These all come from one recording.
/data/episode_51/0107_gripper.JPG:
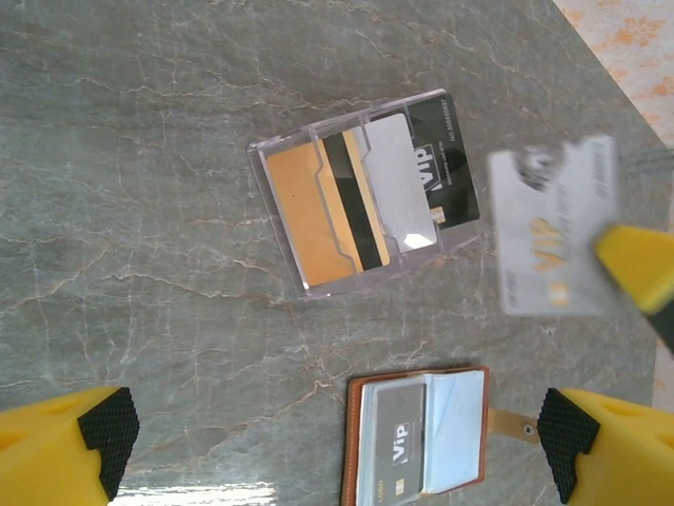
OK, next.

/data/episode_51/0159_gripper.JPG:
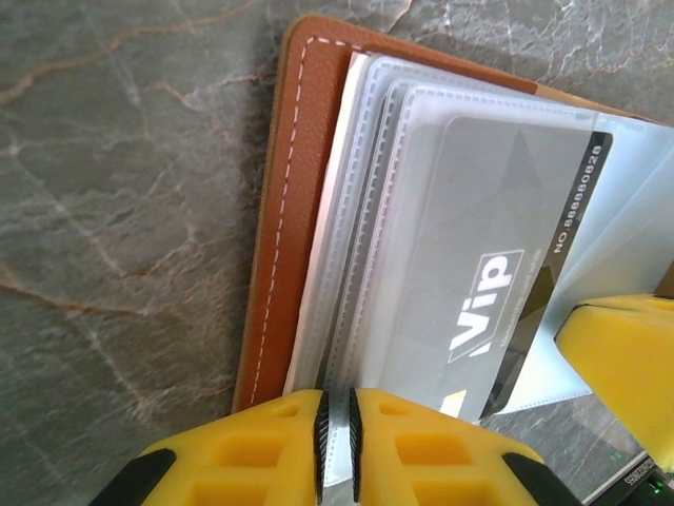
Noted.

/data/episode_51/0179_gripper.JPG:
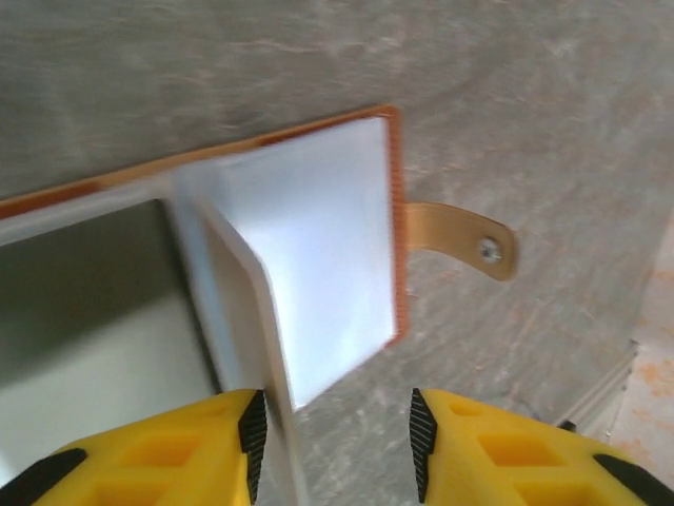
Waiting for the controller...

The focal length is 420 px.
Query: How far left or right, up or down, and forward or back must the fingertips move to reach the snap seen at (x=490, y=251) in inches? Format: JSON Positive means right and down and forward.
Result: {"right_in": 2.2, "down_in": -0.3, "forward_in": 2.6}
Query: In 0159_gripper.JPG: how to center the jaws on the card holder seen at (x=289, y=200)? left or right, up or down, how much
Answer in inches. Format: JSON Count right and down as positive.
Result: {"right_in": -0.3, "down_in": -1.9}
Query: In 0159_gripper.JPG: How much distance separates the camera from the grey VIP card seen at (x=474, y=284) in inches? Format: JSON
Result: {"answer_in": 3.8}
